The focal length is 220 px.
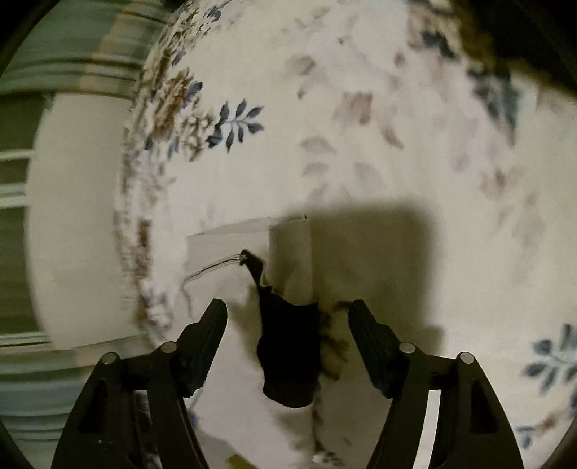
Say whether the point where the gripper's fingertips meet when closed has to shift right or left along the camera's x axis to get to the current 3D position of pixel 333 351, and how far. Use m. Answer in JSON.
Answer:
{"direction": "right", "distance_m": 0.029}

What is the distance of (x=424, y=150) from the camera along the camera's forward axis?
0.276 feet

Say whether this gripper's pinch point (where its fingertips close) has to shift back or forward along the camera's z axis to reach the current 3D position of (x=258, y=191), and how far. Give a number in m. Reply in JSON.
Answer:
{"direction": "forward", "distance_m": 0.030}

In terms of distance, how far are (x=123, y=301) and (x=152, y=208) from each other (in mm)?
930

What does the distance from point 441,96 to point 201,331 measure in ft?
0.523

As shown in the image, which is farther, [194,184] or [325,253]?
[194,184]

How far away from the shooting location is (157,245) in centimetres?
32.4

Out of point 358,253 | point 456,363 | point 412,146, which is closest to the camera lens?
point 456,363

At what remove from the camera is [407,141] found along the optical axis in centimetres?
8.9

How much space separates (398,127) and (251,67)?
0.513ft

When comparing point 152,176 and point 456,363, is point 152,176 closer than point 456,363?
No

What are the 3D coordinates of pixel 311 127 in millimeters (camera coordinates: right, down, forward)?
(15, -75, 125)

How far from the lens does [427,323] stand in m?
0.093

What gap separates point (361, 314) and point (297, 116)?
0.415ft

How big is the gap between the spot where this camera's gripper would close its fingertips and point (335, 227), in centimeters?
5.4

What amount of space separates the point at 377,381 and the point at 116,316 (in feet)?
4.251

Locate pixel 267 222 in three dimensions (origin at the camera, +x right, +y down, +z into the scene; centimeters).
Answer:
(-1.4, -1.6, 15.4)

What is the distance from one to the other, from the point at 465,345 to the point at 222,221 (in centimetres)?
19.9

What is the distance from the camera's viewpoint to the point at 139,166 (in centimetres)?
41.8

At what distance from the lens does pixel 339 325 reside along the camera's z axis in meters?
0.128

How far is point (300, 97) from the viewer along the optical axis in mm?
127

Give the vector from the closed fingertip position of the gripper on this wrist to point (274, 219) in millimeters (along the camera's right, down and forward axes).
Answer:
(-10, -55, 21)

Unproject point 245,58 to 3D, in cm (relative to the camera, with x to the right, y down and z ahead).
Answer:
(-4.3, -19.2, 16.4)

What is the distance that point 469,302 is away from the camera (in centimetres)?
7.4

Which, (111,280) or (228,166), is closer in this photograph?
(228,166)

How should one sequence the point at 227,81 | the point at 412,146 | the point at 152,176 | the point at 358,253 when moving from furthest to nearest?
1. the point at 152,176
2. the point at 227,81
3. the point at 358,253
4. the point at 412,146

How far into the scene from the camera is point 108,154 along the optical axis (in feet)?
2.620
